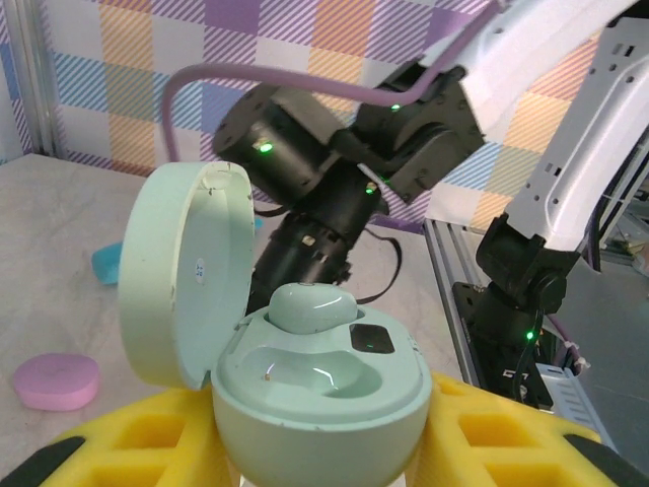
- Figure out whether the spot at (128, 22) or the spot at (80, 409) is nearer the camera.
- Of the spot at (80, 409) and the spot at (128, 22), the one in front from the camera's view is the spot at (80, 409).
- How much distance separates the camera from the spot at (212, 471)?
- Seen from the camera, the spot at (212, 471) lies at a depth of 6.2 centimeters.
- Taking the spot at (422, 371) as the closer one, how much farther is the spot at (347, 38)?
- The depth of the spot at (347, 38) minus the depth of the spot at (422, 371) comes out to 56.1 centimeters.
- Report the depth value at the spot at (32, 432).
- Along the camera's viewing axis, the spot at (32, 432) is 29.2 centimeters out.
- Give me the range from the camera to the spot at (280, 275).
- The depth of the spot at (280, 275) is 26.8 centimeters.
- What's the 3D distance the spot at (212, 471) to the spot at (347, 38)?
- A straight line from the spot at (212, 471) to the spot at (347, 38) would be 67.8 centimeters long.
- For the log: distance between the spot at (32, 432) and the spot at (128, 22)?
- The real-world distance between the spot at (32, 432) and the spot at (128, 22) is approximately 62.9 centimeters.
